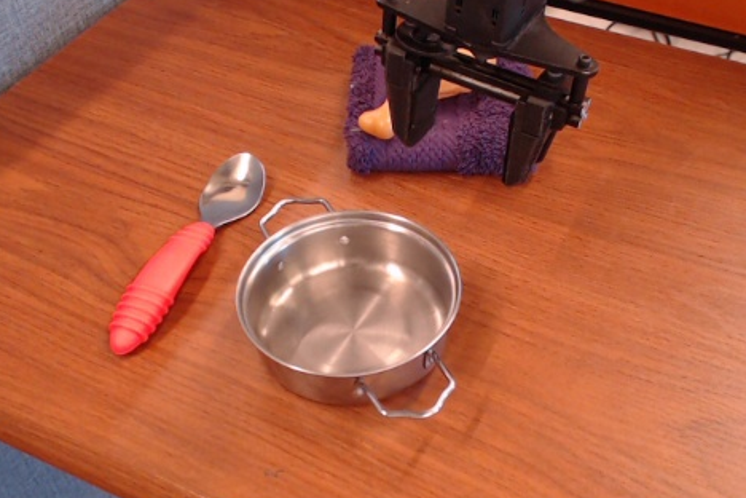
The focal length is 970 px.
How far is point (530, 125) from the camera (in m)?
0.407
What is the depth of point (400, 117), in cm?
44.1
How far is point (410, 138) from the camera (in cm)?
45.0
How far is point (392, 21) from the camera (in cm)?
42.6
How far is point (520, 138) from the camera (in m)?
0.414
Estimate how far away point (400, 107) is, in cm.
43.7
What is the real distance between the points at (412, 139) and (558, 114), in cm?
7.7
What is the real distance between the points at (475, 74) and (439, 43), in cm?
2.5
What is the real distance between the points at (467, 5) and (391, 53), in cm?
4.6
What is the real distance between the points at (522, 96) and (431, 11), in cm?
5.4
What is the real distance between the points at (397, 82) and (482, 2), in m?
0.060
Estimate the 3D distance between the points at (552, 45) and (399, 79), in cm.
7.0
